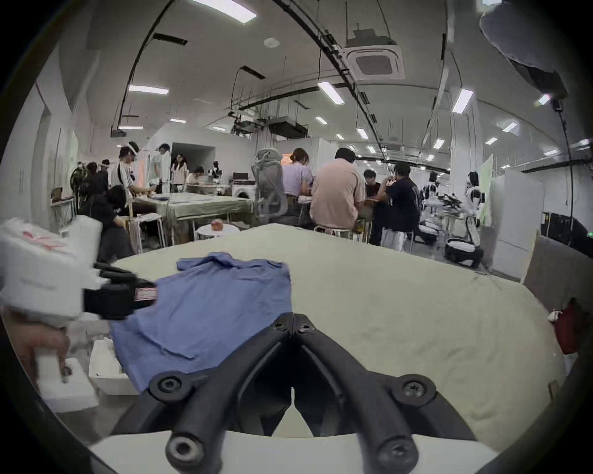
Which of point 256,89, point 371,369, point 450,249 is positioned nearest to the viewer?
point 371,369

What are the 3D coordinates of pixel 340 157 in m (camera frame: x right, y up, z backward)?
(0.422, 0.756, -1.531)

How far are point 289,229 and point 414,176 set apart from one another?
25.169ft

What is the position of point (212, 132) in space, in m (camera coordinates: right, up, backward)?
(-3.321, 4.170, -5.661)

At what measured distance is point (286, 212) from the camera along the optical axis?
70.35 inches

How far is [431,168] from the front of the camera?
5900mm

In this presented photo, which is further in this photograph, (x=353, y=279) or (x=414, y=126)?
(x=414, y=126)

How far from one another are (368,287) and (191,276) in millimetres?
579

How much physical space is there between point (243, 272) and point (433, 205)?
3.775 metres

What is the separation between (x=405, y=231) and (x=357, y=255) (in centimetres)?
132.6

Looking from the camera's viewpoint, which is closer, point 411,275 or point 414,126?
point 411,275

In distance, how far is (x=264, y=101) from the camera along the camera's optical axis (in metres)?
4.451

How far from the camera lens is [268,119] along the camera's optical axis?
5.898 metres

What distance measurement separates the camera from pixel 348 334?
342mm

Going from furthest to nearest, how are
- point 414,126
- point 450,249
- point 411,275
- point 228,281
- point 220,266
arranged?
1. point 414,126
2. point 450,249
3. point 411,275
4. point 220,266
5. point 228,281

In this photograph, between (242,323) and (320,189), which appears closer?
(242,323)

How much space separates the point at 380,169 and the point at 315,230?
738.5cm

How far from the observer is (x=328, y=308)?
43.3 cm

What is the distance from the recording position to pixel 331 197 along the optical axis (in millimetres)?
1399

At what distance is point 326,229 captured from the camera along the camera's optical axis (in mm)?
1499

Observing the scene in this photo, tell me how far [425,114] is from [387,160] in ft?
9.429

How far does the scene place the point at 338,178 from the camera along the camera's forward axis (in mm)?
1364

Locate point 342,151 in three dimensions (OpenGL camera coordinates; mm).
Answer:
(438, 820, -1514)
